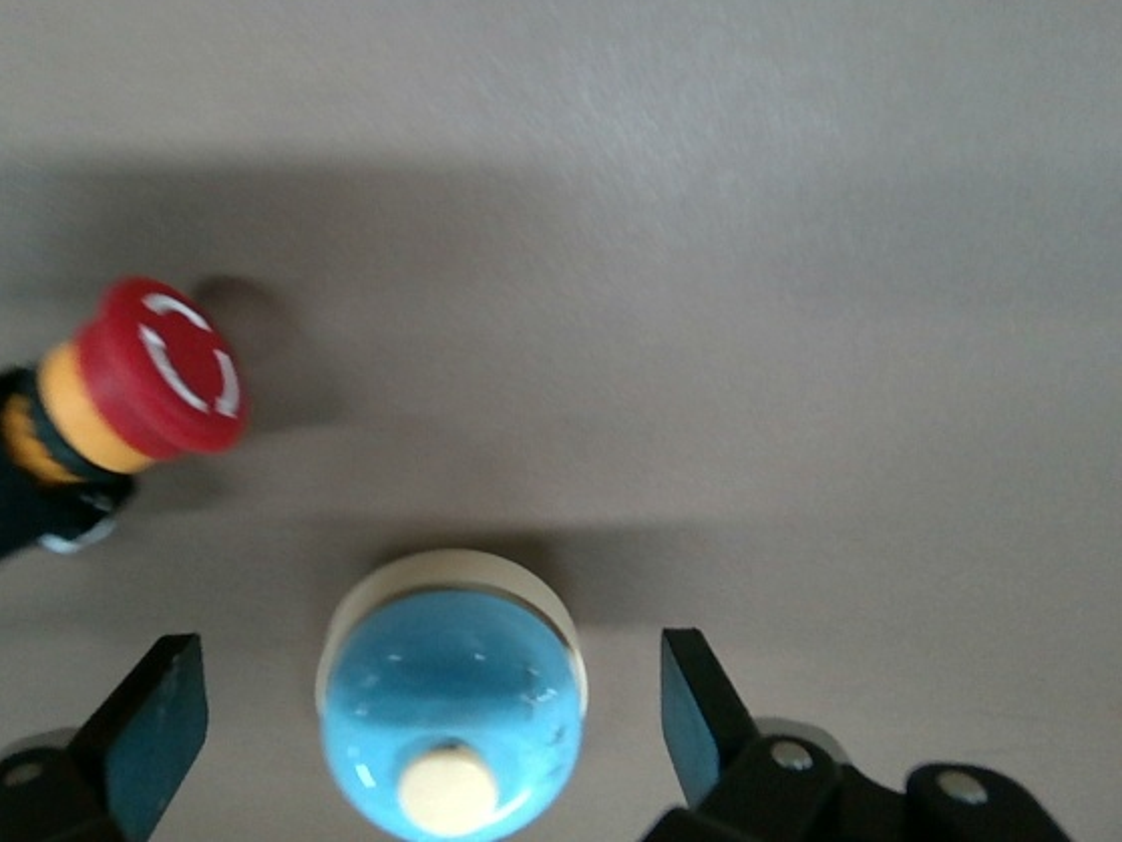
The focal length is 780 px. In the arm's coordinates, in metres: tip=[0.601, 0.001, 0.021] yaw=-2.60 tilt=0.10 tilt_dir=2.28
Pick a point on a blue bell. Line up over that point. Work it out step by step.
Blue bell: at (449, 698)
Spot straight below the gripper: (432, 645)
Offset right in the image ≈ 0.004 m
Offset up in the image ≈ -0.006 m
Image right, in the arm's axes = (cos(yaw), sin(yaw)) = (cos(-2.60), sin(-2.60)) = (-0.857, -0.516)
Image up, in the arm's axes = (-sin(yaw), cos(yaw)) = (0.516, -0.857)
Move = offset right × image right + offset up × image up = 0.004 × (-0.857, -0.516) + (-0.006) × (0.516, -0.857) = (-0.007, 0.003) m
Goal = tip + move = (0.601, 0.001) + (-0.007, 0.003) = (0.594, 0.004) m
Length of the move = √((-0.007)² + 0.003²) = 0.008 m
Already lined up (within 0.02 m)? 0.008 < 0.02, so yes
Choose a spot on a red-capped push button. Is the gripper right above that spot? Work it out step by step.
Red-capped push button: at (59, 429)
Spot straight below the gripper: (432, 645)
Offset right in the image ≈ -0.069 m
Offset up in the image ≈ 0.050 m
Image right, in the arm's axes = (cos(yaw), sin(yaw)) = (cos(-2.60), sin(-2.60)) = (-0.857, -0.516)
Image up, in the arm's axes = (-sin(yaw), cos(yaw)) = (0.516, -0.857)
Move = offset right × image right + offset up × image up = -0.069 × (-0.857, -0.516) + 0.050 × (0.516, -0.857) = (0.085, -0.007) m
Goal = tip + move = (0.601, 0.001) + (0.085, -0.007) = (0.686, -0.006) m
Length of the move = √(0.085² + (-0.007)²) = 0.085 m
Lined up (within 0.02 m)? 0.085 ≥ 0.02, so no
